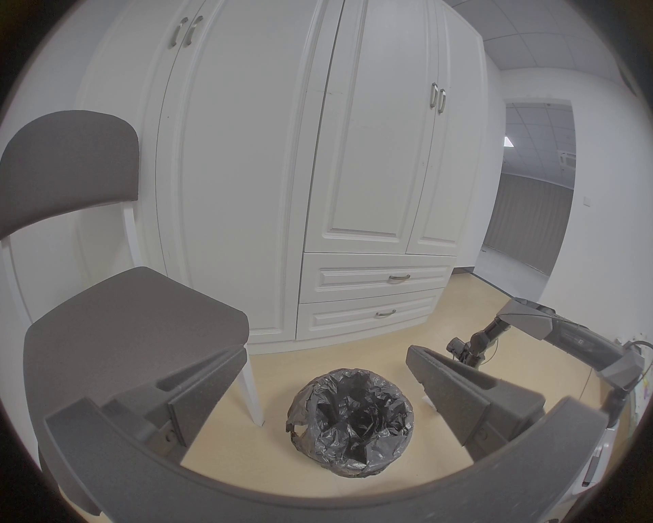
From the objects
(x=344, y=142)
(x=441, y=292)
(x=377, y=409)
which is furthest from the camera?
(x=441, y=292)

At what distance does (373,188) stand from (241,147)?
37.5 cm

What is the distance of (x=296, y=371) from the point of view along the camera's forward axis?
0.60 m

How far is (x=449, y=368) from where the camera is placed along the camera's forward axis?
0.179ft

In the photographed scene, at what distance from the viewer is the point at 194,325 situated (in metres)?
0.20

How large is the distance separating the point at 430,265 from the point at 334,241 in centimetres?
49.5

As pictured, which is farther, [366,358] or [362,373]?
[366,358]

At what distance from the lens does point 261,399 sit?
47.1 cm

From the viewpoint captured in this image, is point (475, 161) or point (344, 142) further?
point (475, 161)

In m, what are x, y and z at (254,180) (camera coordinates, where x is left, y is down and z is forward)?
(0.171, -0.196, 0.386)

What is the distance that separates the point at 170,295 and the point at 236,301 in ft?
0.87

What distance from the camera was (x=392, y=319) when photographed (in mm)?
800

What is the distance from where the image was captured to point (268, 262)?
485 mm

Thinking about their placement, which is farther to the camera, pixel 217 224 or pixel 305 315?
pixel 305 315

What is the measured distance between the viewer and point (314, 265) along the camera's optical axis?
536mm

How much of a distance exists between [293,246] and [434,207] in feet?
1.80

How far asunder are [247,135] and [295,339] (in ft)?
2.22

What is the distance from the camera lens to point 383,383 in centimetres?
35.9

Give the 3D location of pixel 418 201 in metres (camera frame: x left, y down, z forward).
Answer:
(-0.332, -0.216, 0.566)

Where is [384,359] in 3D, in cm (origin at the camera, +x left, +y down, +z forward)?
(-26.3, 42.9, 69.8)

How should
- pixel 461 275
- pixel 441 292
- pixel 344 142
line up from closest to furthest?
pixel 344 142 < pixel 441 292 < pixel 461 275

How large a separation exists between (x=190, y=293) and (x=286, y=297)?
0.32 meters

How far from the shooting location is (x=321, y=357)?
0.68 meters
